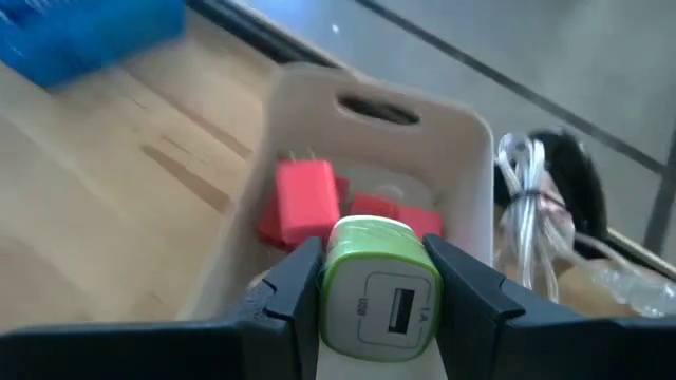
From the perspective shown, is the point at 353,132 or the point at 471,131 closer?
the point at 471,131

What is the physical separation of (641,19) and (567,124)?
1142 mm

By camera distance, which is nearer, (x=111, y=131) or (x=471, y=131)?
(x=471, y=131)

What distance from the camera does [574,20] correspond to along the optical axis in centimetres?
188.6

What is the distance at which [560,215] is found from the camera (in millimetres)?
219

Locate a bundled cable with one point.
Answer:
(527,215)

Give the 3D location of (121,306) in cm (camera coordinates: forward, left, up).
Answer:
(20.9, 13.7, -7.2)

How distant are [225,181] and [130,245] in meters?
0.076

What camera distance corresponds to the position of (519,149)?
0.270 m

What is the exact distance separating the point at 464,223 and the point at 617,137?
68.14 inches

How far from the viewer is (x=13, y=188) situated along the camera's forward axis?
0.771 feet

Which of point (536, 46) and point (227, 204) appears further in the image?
point (536, 46)

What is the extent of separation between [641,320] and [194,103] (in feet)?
1.015

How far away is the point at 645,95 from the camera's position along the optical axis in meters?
1.670

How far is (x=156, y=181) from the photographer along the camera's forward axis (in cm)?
25.1

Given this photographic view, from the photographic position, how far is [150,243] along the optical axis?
0.752 feet

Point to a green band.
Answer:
[374, 239]

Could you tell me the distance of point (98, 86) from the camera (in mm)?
284

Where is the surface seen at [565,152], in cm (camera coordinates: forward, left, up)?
(24.7, -16.0, 2.7)
